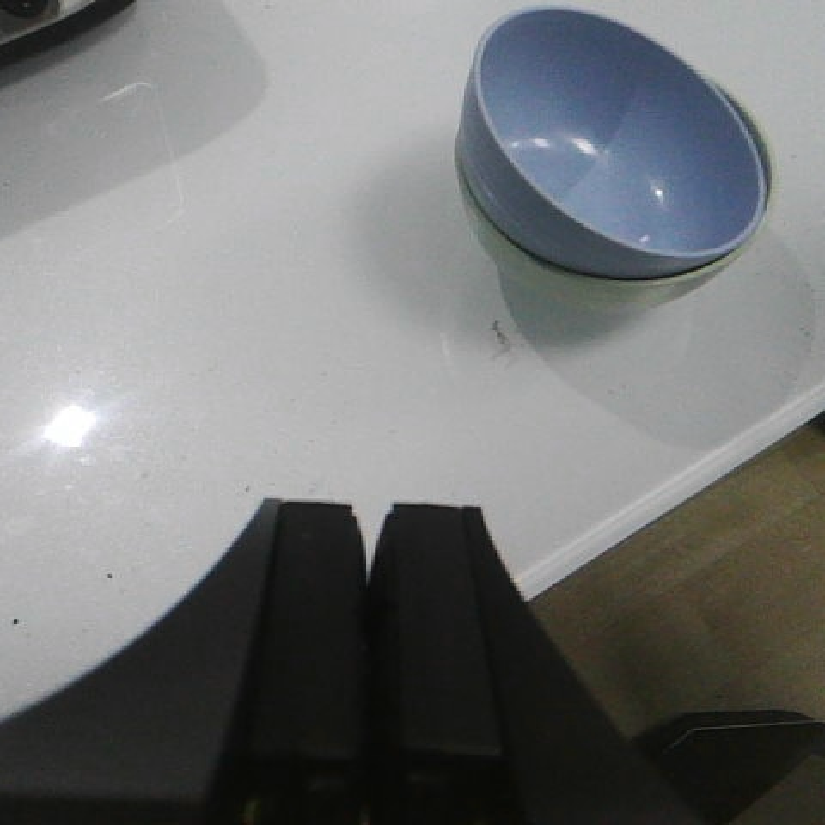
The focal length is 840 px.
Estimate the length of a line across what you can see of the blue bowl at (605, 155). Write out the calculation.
Physical span ≈ 13.2 cm
Edge pixels: (464, 108), (765, 194)
Span in the image = sqrt((765 - 464)^2 + (194 - 108)^2) = 313 px
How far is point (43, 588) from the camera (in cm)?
33.4
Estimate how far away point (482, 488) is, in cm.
35.1
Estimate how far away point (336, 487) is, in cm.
35.2
